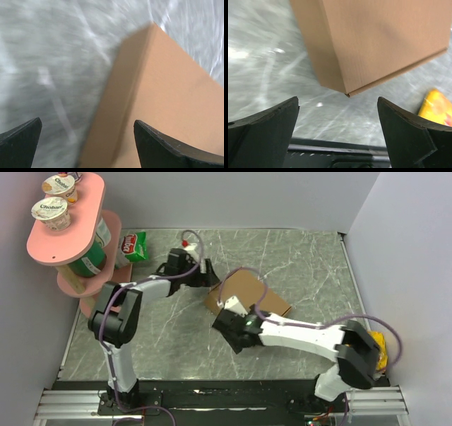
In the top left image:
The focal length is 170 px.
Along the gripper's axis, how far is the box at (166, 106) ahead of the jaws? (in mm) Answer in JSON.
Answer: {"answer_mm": 36}
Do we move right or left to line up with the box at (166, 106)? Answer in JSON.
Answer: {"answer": "right"}
